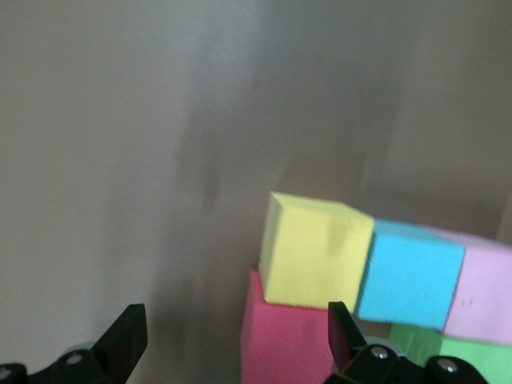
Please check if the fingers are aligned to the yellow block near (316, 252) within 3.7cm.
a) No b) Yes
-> a)
